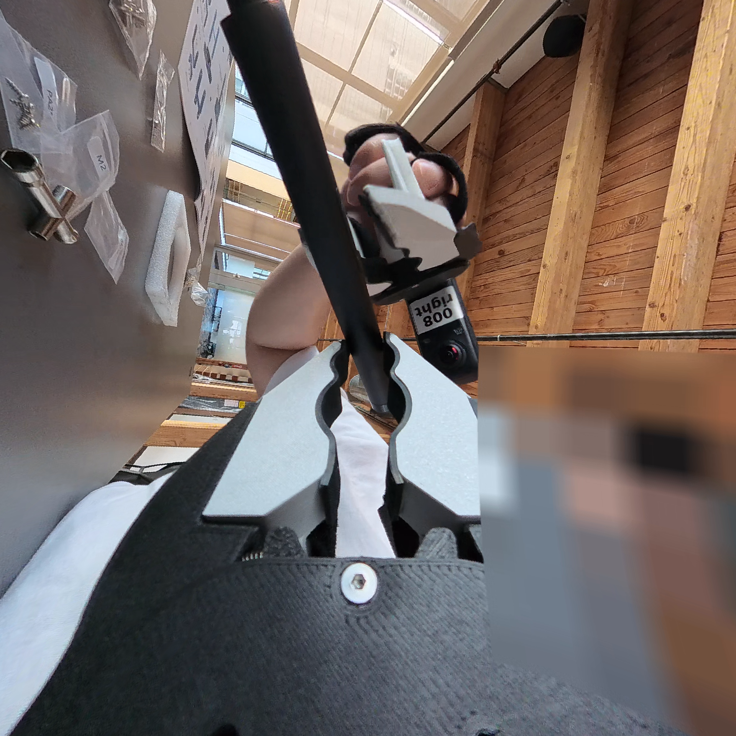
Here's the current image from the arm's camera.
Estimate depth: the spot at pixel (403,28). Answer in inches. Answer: Approximately 123.9 in.
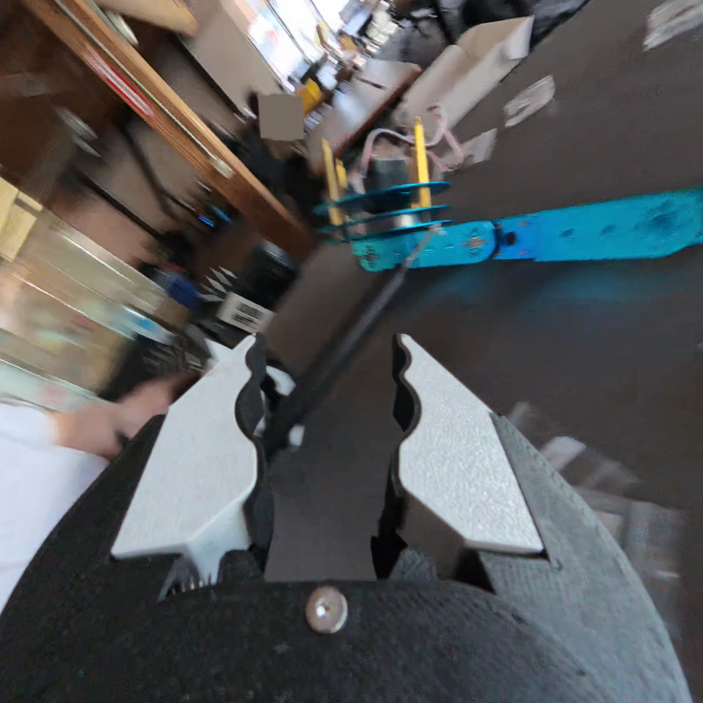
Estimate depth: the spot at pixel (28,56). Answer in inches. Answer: Approximately 156.5 in.
